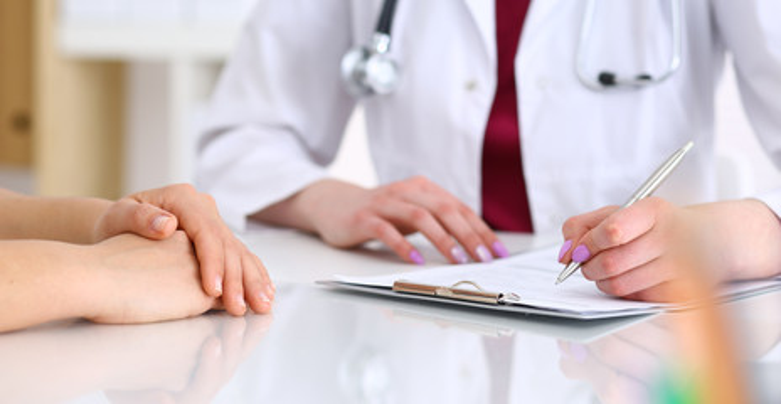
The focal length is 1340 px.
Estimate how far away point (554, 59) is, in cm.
122.8
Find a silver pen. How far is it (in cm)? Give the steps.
Position in the image: (640, 196)
Edges: (556, 283), (692, 142)
Span in pixels = √((692 - 556)² + (283 - 142)²) = 196 px
Real span ≈ 12.4 cm
Depth = focal length · real span / span in pixels = 1340 · 12.4 / 196 = 84.8 cm
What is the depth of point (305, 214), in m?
1.158
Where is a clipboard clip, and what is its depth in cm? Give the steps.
Position in the image: (458, 292)
Edges: (394, 285), (519, 300)
Span in pixels = √((519 - 394)² + (300 - 285)²) = 126 px
Real span ≈ 7.3 cm
Depth = focal length · real span / span in pixels = 1340 · 7.3 / 126 = 77.6 cm
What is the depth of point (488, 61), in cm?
124.5
